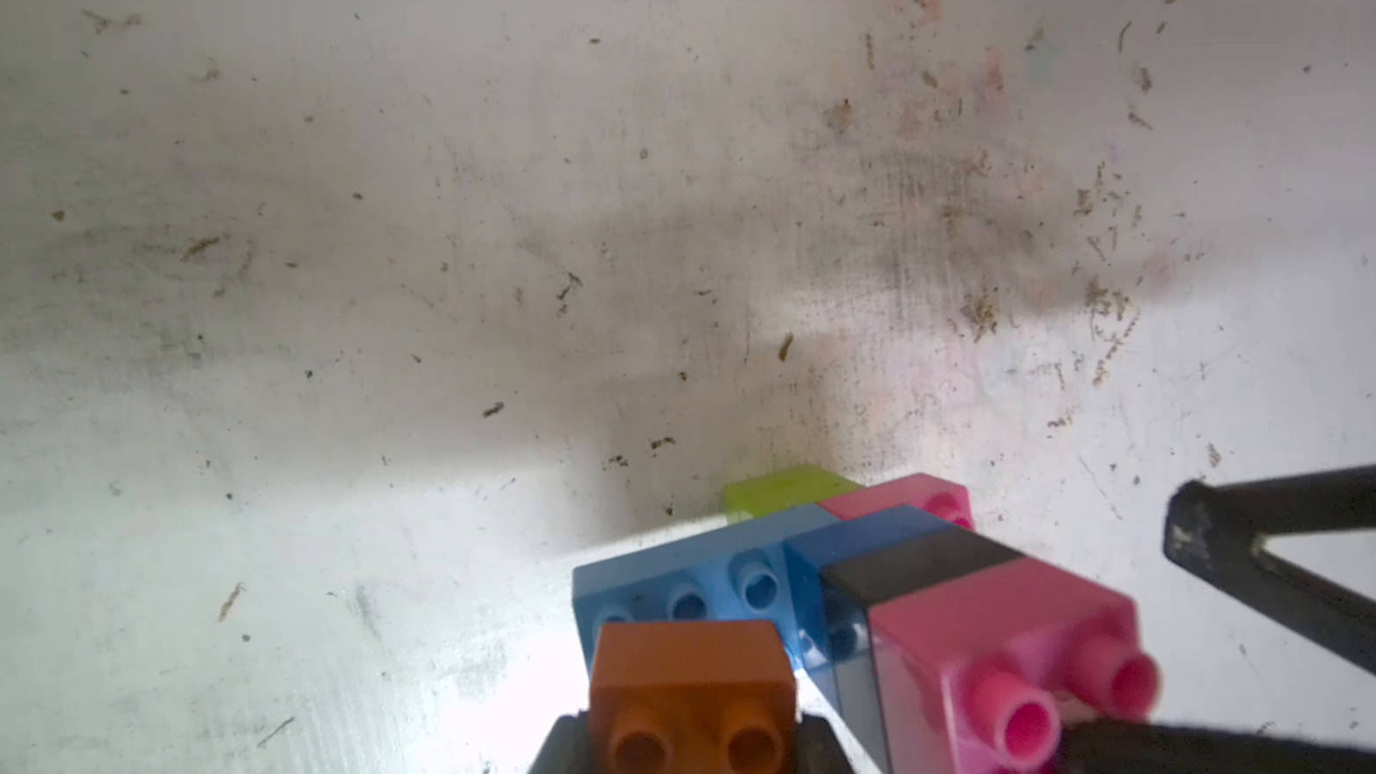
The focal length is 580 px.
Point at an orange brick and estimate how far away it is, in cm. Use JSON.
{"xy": [693, 756], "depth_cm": 8.6}
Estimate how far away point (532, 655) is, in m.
0.18
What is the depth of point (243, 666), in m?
0.16
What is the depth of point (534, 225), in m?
0.17
